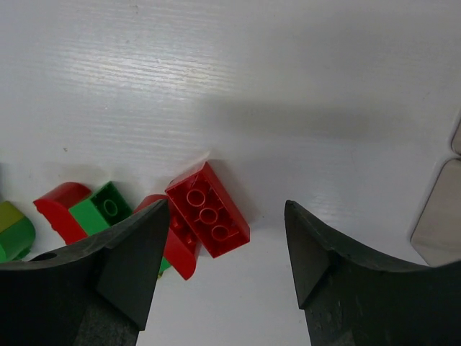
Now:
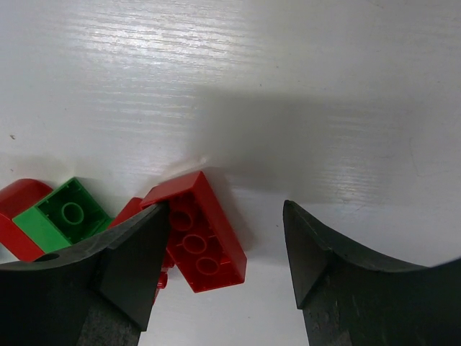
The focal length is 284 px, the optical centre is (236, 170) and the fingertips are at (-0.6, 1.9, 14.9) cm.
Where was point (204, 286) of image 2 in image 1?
[219, 251]
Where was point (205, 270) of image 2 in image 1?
[218, 236]
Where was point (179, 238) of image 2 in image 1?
[196, 213]
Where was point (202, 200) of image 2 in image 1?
[209, 183]
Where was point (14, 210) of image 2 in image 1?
[67, 204]
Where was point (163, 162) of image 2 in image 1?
[177, 160]
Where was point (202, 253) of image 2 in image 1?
[215, 222]
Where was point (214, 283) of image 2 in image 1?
[226, 248]
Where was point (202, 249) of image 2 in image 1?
[214, 219]
